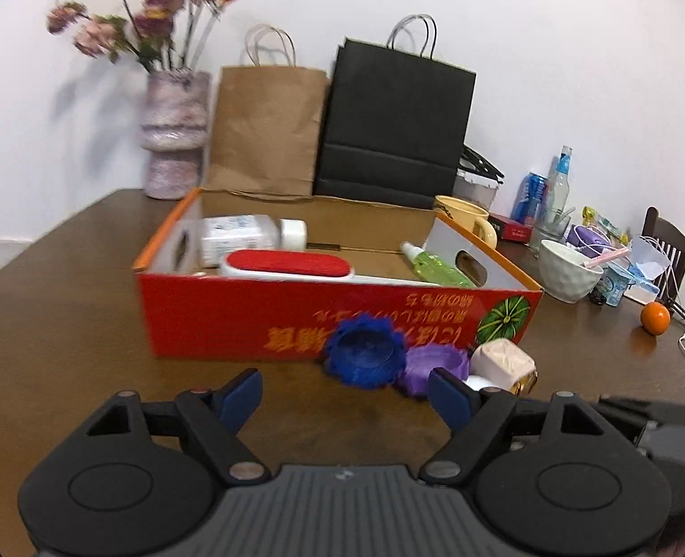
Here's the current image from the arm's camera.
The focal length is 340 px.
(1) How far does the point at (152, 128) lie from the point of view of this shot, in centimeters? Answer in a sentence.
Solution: Looking through the camera, the point at (152, 128) is about 47.1 centimeters away.
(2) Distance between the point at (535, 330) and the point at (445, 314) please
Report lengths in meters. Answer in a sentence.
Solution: The distance separating the point at (535, 330) and the point at (445, 314) is roughly 0.183 meters.
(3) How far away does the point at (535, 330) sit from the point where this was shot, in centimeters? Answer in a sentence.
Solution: In this image, the depth of the point at (535, 330) is roughly 34.5 centimeters.
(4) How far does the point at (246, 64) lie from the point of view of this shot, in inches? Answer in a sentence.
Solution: The point at (246, 64) lies at roughly 21.4 inches from the camera.
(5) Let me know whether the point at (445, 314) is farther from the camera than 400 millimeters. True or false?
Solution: false
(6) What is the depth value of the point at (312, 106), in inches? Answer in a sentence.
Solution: The estimated depth of the point at (312, 106) from the camera is 21.5 inches.
